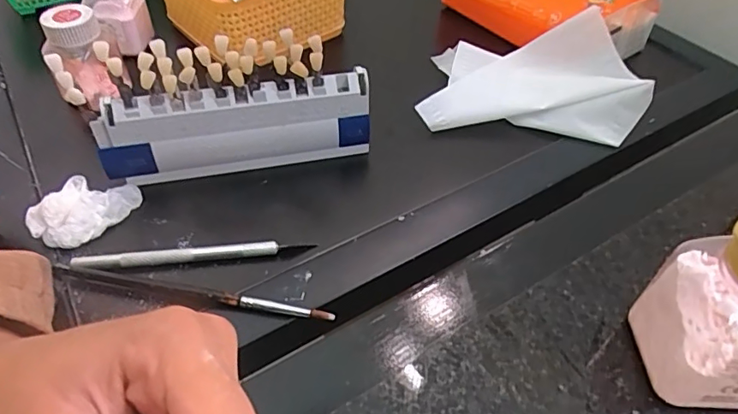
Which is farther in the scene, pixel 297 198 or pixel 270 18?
pixel 270 18

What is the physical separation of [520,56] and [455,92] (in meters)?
0.07

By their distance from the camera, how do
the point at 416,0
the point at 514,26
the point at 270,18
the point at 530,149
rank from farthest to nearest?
the point at 416,0, the point at 514,26, the point at 270,18, the point at 530,149

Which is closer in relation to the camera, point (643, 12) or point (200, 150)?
point (200, 150)

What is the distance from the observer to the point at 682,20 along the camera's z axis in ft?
2.85

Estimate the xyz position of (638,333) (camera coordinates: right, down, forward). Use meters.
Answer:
(0.102, 0.048, 0.196)

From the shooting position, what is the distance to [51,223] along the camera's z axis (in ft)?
1.02

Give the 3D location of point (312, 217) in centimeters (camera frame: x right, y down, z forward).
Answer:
(-3.7, 0.7, 34.0)

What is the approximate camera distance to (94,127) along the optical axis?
326mm

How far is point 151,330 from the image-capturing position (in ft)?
0.47

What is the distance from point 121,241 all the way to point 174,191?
0.05 metres

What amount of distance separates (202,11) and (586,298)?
1.267 ft

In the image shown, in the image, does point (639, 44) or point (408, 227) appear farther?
point (639, 44)

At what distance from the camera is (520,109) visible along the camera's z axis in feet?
1.32

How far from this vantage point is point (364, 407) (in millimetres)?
179

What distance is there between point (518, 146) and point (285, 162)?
7.14 inches

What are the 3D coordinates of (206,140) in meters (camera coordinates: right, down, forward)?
(-0.109, -0.045, 0.347)

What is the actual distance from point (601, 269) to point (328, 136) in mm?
209

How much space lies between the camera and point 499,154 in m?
0.40

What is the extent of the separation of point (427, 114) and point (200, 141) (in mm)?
168

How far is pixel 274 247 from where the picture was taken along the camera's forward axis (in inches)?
12.27

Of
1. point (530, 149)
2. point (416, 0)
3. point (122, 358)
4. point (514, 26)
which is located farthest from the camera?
point (416, 0)

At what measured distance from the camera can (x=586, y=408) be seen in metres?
0.18
